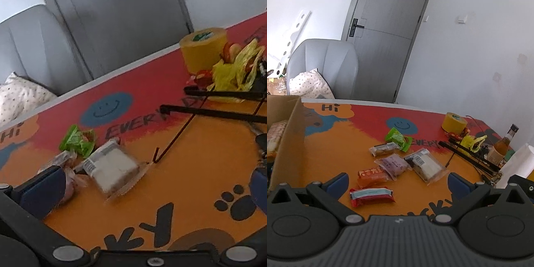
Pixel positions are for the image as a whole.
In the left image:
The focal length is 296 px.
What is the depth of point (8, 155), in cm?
46.4
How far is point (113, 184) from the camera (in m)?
0.30
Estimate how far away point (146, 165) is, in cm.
31.3
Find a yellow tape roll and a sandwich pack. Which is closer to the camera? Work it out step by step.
Yellow tape roll: at (202, 45), depth ≈ 43.4 cm
Sandwich pack: at (114, 164), depth ≈ 31.9 cm
Comparison: 31.9 < 43.4
Answer: sandwich pack
